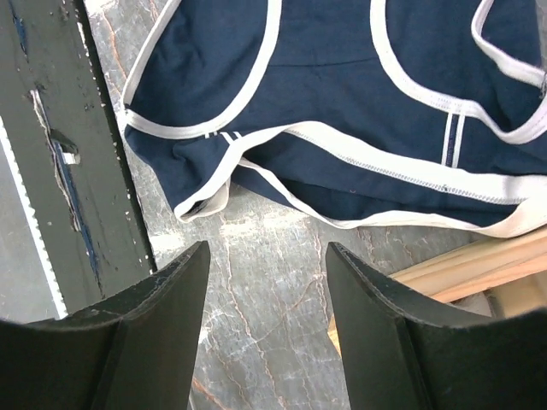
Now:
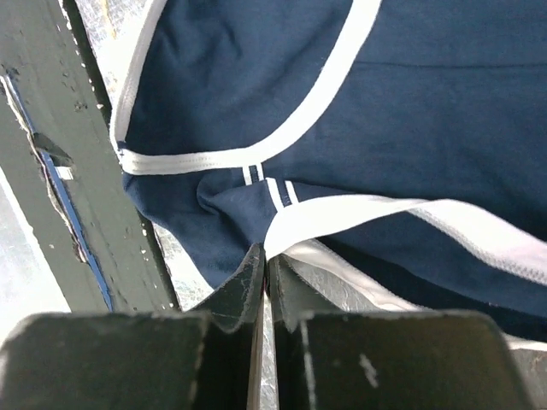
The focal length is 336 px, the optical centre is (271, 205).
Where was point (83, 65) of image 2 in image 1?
[94, 78]
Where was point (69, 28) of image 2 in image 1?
[87, 56]
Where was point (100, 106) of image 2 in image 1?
[103, 105]
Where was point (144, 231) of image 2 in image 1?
[129, 196]
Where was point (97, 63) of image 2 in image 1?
[104, 77]
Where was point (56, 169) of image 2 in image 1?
[63, 156]
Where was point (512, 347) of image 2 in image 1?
[368, 224]
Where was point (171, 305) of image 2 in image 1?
[146, 257]
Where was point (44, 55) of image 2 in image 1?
[67, 74]
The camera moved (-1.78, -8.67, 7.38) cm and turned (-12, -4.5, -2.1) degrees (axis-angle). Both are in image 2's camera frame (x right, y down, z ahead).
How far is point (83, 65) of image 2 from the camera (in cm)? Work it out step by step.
Same point in image 1: (94, 78)
Lens distortion: small
With the camera's turn undone = (94, 78) rotated by (12, 4.5, 2.1) degrees = (116, -10)
Shift in y = -10 - 65 = -75 px
Pixels from centre = -10 - 205 = -215 px
Depth = (focal length × move down - pixels from centre × move ahead) / shift = (336 × (-8.67) - (-215) × 7.38) / (-75) = (-2913.12 - (-1586.7)) / (-75) = -1326.42 / (-75) = 17.7 cm
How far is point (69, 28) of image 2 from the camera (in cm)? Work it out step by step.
Same point in image 1: (87, 56)
Lens distortion: small
With the camera's turn undone = (87, 56) rotated by (12, 4.5, 2.1) degrees = (107, -37)
Shift in y = -37 - 28 = -65 px
Pixels from centre = -37 - 205 = -242 px
Depth = (focal length × move down - pixels from centre × move ahead) / shift = (336 × (-8.67) - (-242) × 7.38) / (-65) = (-2913.12 - (-1785.96)) / (-65) = -1127.16 / (-65) = 17.3 cm
